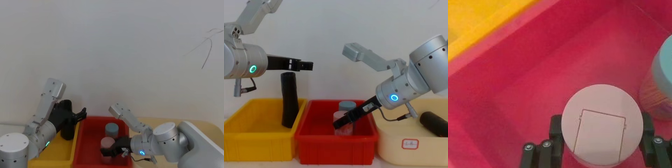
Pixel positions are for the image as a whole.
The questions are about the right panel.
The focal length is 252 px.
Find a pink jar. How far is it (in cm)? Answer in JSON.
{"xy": [602, 129], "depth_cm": 14.9}
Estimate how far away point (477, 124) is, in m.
0.228
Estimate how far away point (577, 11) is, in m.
0.233
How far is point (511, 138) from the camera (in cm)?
22.5
